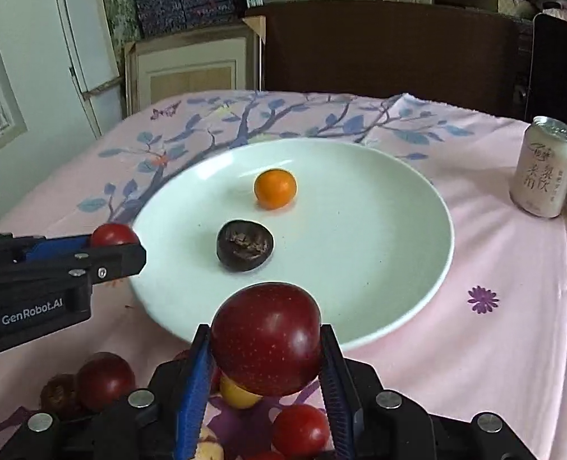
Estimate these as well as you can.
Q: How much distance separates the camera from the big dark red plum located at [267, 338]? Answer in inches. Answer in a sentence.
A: The big dark red plum located at [267, 338] lies at roughly 3.9 inches from the camera.
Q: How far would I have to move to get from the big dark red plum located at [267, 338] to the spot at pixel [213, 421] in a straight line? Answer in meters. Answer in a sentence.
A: From the big dark red plum located at [267, 338] to the spot at pixel [213, 421] it is 0.117 meters.
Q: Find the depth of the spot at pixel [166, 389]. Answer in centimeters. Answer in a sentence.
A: From the viewpoint of this photo, the spot at pixel [166, 389] is 7.9 centimeters away.
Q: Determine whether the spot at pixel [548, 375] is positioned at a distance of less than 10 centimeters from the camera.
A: Nope
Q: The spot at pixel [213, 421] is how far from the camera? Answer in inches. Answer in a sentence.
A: The camera is separated from the spot at pixel [213, 421] by 7.0 inches.
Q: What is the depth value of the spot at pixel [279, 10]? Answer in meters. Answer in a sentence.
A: From the lens, the spot at pixel [279, 10] is about 0.988 meters away.
